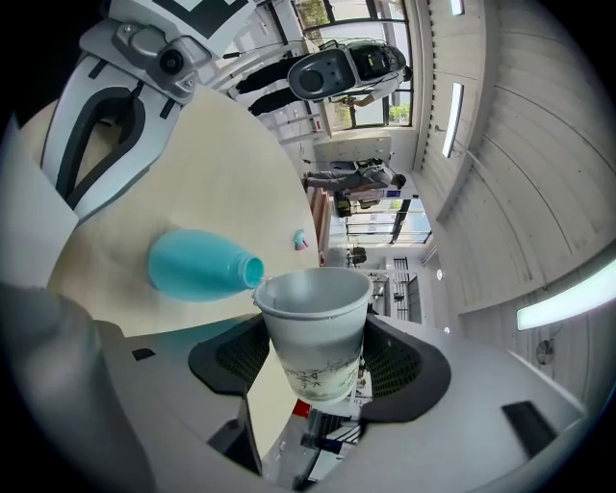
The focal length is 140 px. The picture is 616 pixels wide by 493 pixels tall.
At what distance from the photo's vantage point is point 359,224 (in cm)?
539.8

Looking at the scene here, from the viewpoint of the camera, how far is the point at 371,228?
5.40 meters

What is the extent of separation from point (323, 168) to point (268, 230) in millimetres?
3740

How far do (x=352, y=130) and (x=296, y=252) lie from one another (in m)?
4.19

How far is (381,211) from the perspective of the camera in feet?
16.33

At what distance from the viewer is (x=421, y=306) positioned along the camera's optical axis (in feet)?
5.36

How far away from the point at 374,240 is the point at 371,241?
16.3 centimetres

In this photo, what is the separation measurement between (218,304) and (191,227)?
12.7cm

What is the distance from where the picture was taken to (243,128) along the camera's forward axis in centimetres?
23.8

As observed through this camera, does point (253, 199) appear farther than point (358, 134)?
No

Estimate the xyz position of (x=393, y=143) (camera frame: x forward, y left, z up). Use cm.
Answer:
(315.3, -210.1, 270.5)

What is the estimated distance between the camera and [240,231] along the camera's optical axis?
10.10 inches

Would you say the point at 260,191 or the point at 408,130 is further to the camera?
the point at 408,130

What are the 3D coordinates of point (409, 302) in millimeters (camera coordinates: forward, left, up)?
(2103, -1598, -980)

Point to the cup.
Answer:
(313, 333)

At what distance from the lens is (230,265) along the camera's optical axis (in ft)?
0.32

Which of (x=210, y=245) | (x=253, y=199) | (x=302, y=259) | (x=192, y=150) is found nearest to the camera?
(x=210, y=245)

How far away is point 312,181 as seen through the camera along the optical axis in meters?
2.59
